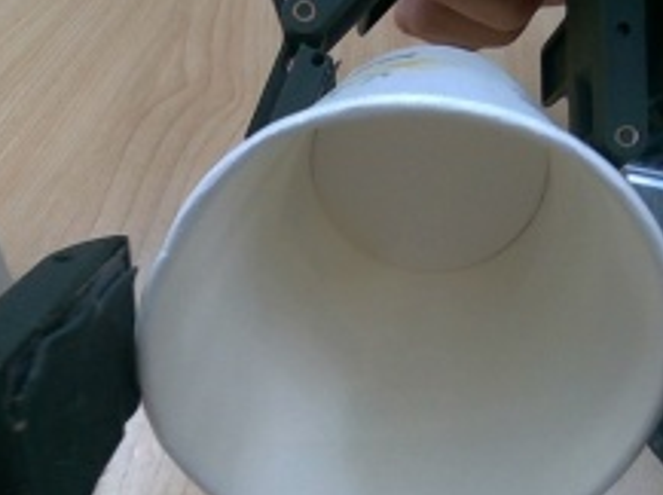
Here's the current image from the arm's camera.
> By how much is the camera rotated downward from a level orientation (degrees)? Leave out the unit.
48
